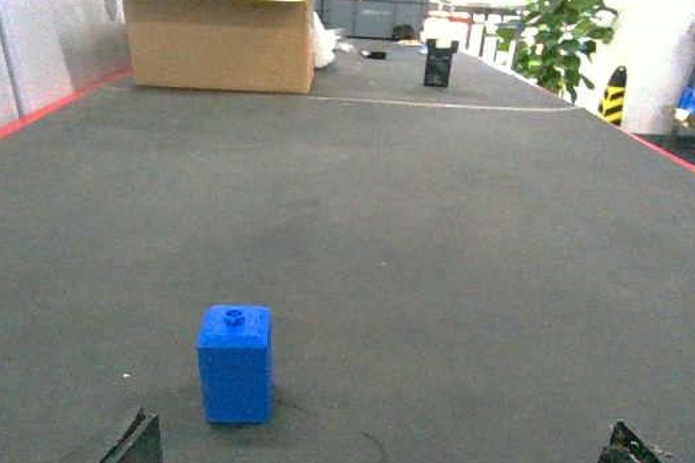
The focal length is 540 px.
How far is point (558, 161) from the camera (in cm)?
101.1
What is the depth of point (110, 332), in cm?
47.6
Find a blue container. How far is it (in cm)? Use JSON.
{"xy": [235, 339], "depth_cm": 35.2}
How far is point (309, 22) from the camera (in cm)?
131.8
